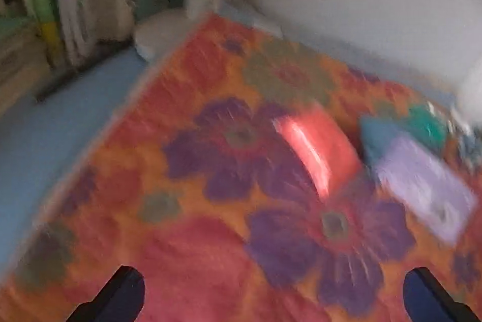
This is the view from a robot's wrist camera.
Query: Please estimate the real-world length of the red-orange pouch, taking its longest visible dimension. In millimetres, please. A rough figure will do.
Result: Around 56 mm.
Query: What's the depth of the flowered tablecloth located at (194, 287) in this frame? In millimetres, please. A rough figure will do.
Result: Around 157 mm.
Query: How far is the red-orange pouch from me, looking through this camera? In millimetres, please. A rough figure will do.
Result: Around 204 mm.
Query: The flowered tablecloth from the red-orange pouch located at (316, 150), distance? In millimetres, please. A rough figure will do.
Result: Around 114 mm.
